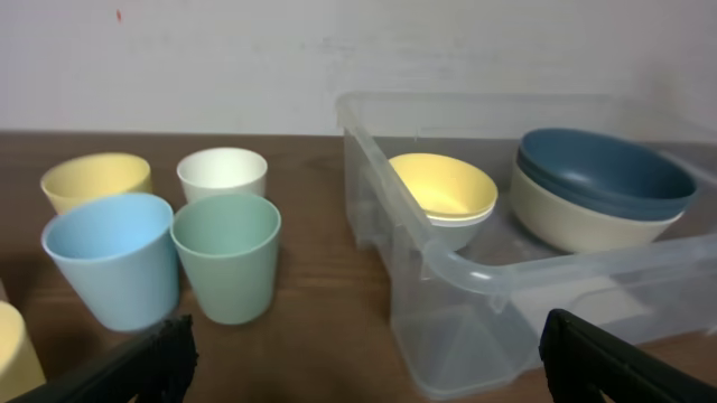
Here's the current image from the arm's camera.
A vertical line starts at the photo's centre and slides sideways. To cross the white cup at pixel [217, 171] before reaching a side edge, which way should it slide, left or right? left
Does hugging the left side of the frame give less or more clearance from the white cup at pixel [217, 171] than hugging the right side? less
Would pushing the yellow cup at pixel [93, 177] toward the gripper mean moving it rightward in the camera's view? yes
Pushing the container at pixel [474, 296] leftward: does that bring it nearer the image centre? yes
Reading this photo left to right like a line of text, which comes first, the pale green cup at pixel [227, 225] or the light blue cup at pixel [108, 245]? the light blue cup
